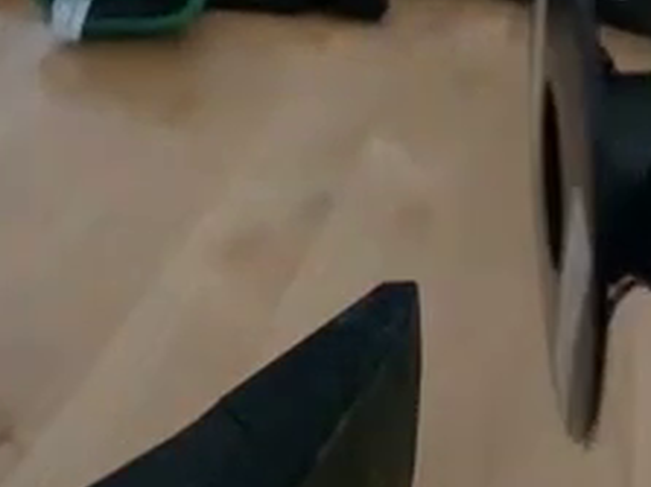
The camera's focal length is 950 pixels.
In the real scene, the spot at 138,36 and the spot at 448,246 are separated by 200 millimeters, point to point.
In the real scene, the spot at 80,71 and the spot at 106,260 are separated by 134 millimeters, point to point.
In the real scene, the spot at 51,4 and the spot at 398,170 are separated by 185 millimeters, point to point.
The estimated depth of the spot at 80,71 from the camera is 448 millimeters.
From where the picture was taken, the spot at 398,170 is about 414 millimeters away.
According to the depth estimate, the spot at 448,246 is 378 millimeters from the camera.
